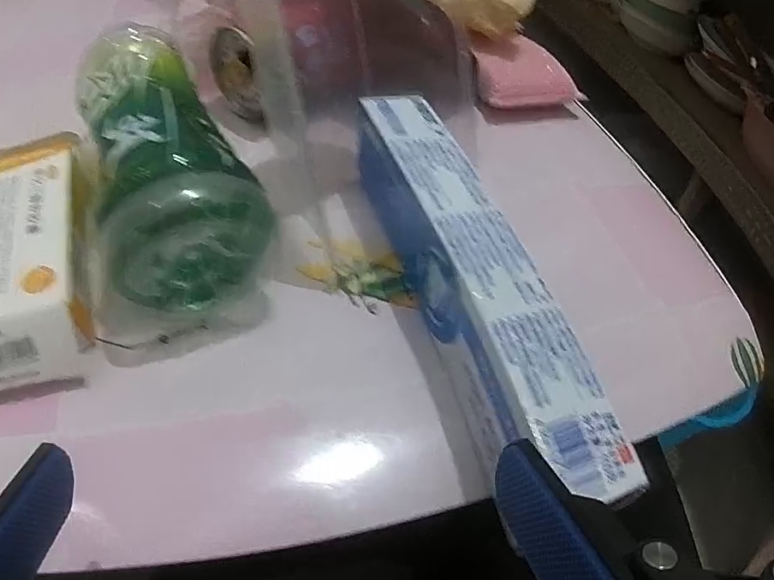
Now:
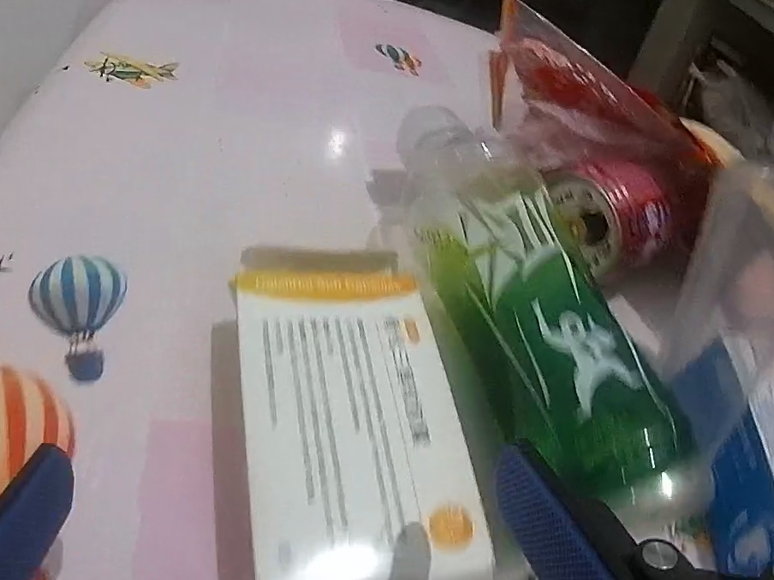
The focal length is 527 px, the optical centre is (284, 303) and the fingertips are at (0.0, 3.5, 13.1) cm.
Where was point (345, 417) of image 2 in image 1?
out of view
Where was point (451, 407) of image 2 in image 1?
[64, 209]
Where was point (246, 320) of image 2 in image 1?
out of view
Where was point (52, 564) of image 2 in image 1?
out of view
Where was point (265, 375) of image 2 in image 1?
out of view
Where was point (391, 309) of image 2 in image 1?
[43, 163]
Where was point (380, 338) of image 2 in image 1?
[27, 181]
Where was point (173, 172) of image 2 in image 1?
out of view
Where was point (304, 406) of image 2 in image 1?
out of view
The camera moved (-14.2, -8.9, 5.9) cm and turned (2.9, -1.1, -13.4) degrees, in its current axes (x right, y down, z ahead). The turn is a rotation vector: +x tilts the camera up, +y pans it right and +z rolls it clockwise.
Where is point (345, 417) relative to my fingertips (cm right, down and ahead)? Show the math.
Match in image 1: out of view, so can't triangulate
Estimated depth ~ 16.1 cm
Right of the camera = (x - centre x) * depth / focal length = (345 - 284) * 16.1 / 527 = 1.9 cm
Down from the camera = (y - centre y) * depth / focal length = (417 - 303) * 16.1 / 527 = 3.5 cm
Offset = (right, down, depth) - fingertips = (1.9, 3.5, 16.1) - (0.0, 3.5, 13.1) = (1.9, 0.0, 3.0) cm
Is that point where the fingertips would close? no
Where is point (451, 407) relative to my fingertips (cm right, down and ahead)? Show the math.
Match in image 1: (64, 209)
Lens distortion: too large to triangulate
Estimated depth ~ 16.9 cm
Right of the camera ~ 5.6 cm
Down from the camera ~ 3.5 cm
Offset = (right, down, depth) - fingertips = (5.6, 3.5, 16.9) - (0.0, 3.5, 13.1) = (5.6, 0.0, 3.8) cm
Is that point where the fingertips would close? no
